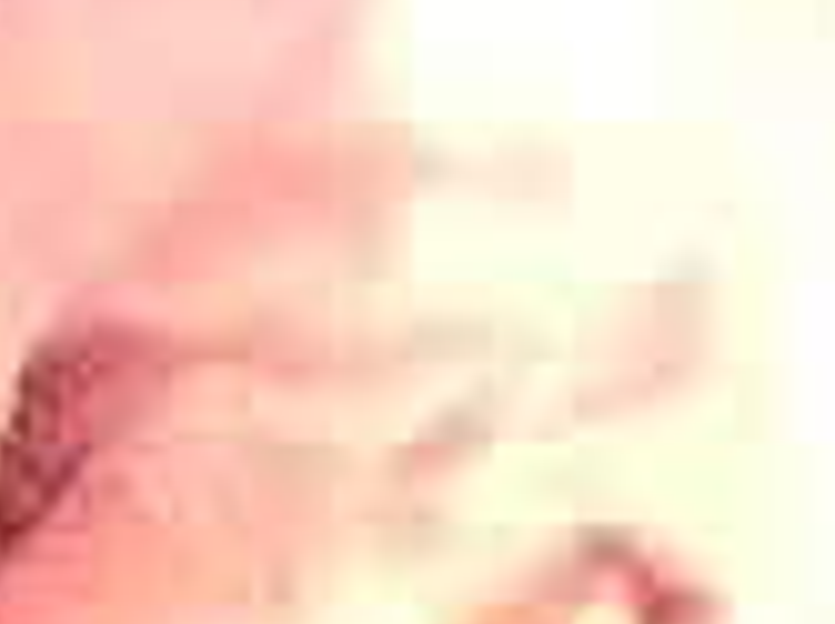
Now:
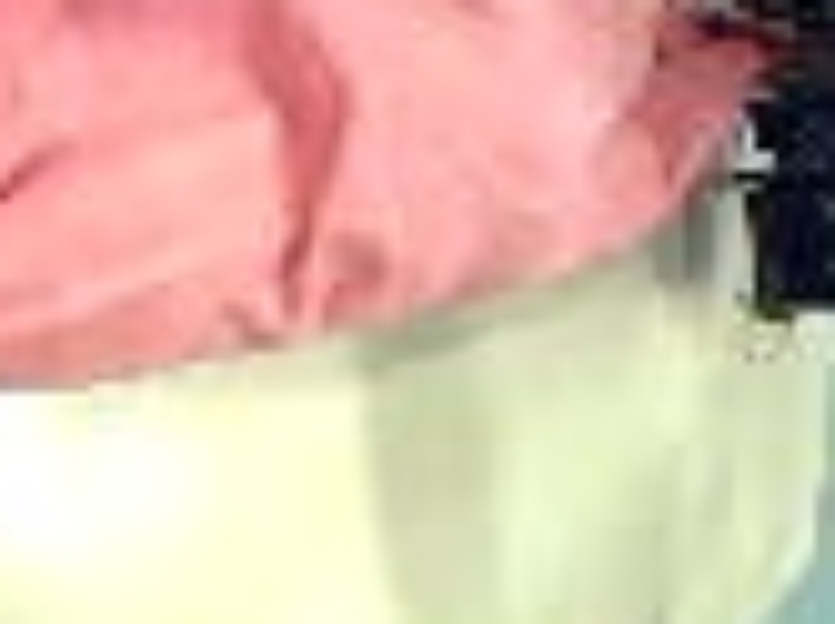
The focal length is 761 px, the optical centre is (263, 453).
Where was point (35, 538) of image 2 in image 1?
out of view
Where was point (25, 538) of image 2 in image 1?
out of view
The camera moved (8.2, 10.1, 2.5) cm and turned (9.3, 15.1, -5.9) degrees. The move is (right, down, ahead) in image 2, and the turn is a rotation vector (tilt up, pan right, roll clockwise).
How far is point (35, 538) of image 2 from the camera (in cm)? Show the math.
Same point in image 1: out of view, so can't triangulate
Depth ≈ 17.5 cm
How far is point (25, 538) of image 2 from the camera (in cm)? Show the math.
Same point in image 1: out of view, so can't triangulate
Depth ≈ 17.3 cm
